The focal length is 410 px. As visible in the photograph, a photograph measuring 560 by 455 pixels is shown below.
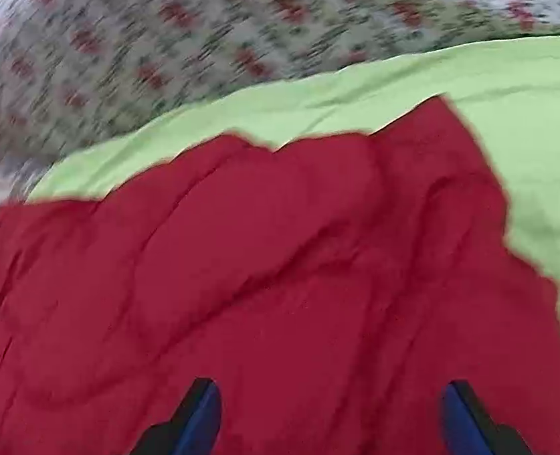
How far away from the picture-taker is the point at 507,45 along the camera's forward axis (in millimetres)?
418

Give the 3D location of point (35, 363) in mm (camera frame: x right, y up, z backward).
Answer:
(-156, -78, -213)

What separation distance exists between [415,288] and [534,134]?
9.98 inches

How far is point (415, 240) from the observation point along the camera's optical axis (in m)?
0.19

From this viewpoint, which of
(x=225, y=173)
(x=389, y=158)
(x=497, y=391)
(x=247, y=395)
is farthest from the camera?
(x=225, y=173)

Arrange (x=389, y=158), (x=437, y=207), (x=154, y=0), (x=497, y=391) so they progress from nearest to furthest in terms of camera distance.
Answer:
(x=497, y=391), (x=437, y=207), (x=389, y=158), (x=154, y=0)

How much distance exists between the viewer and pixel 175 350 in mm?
182

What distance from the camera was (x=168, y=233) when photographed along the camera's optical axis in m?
0.25

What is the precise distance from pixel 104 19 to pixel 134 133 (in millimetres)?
177

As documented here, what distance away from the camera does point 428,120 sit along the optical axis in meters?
0.25

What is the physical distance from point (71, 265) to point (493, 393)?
278 millimetres

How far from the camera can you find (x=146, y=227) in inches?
10.32

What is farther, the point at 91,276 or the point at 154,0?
the point at 154,0

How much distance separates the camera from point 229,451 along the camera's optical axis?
0.458ft

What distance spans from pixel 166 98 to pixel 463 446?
22.79 inches

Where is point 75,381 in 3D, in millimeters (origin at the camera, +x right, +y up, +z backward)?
(-113, -78, -191)

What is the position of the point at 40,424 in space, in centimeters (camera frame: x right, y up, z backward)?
(-13.5, -10.1, -17.7)

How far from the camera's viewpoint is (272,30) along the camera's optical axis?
1.598 feet

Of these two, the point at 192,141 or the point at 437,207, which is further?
the point at 192,141

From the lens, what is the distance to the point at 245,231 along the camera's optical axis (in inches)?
8.46

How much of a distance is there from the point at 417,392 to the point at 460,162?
0.14 meters

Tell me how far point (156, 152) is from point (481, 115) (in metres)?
0.39

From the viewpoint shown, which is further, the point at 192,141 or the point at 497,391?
the point at 192,141
